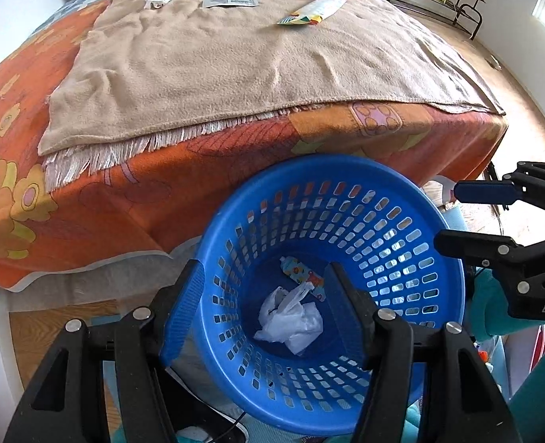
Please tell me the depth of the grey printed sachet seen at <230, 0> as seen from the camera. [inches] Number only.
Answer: 9.1
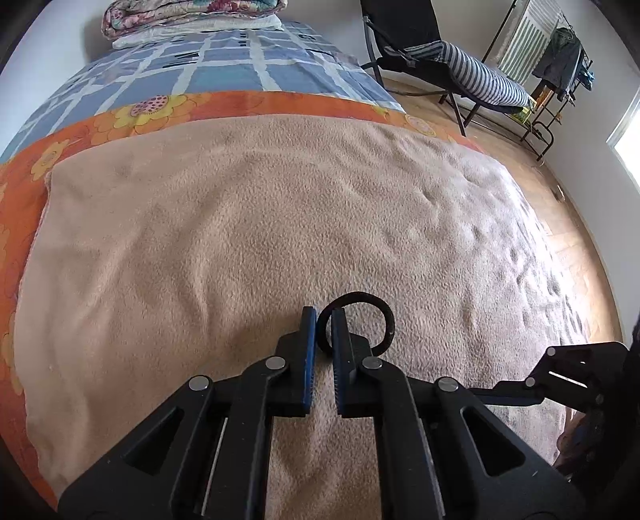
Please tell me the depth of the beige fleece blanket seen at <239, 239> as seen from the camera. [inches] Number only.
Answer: 5.3
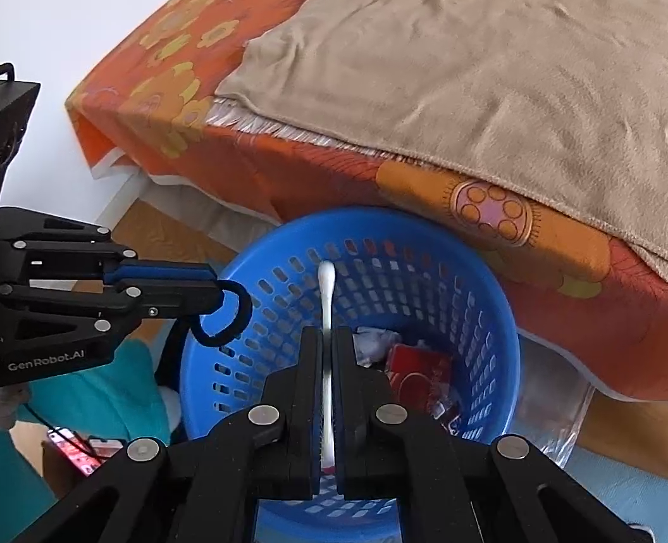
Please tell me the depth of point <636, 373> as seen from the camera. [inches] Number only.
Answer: 9.7
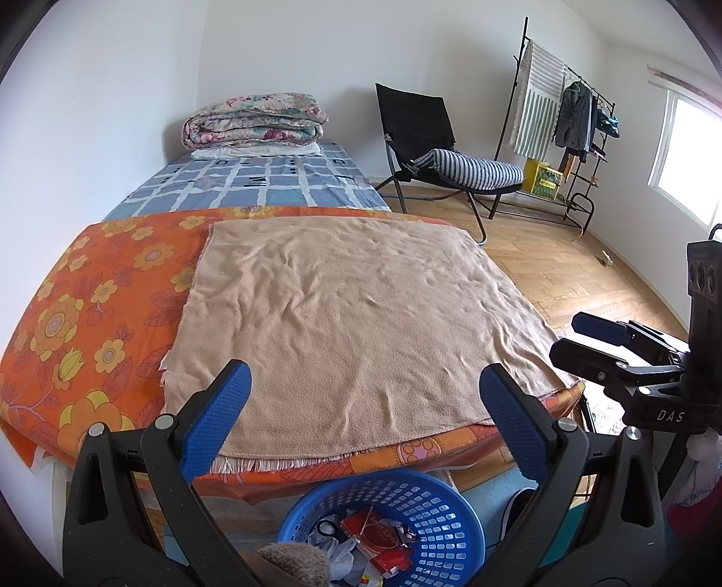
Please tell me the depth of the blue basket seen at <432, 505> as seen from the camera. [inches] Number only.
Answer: 11.7
